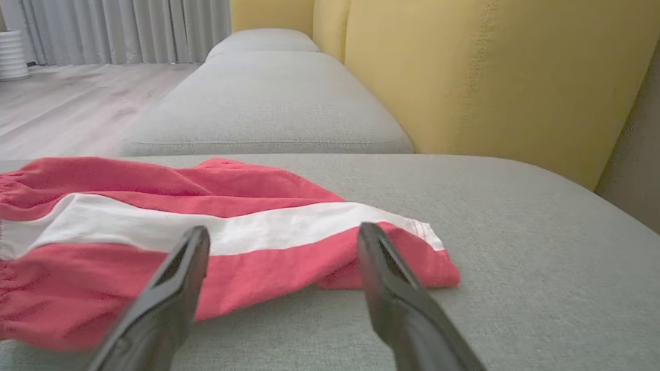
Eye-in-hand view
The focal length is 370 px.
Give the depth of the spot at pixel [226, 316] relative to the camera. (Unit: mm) Approx. 220 mm.
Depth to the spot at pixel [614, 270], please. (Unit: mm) Approx. 310 mm.
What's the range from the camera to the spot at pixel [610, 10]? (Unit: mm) Approx. 584 mm.
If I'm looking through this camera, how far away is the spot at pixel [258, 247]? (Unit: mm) Approx. 233 mm.
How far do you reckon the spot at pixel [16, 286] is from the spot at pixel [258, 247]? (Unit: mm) Approx. 131 mm.
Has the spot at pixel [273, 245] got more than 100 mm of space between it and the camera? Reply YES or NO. YES.
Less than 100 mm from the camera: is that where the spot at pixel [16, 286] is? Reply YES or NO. NO.
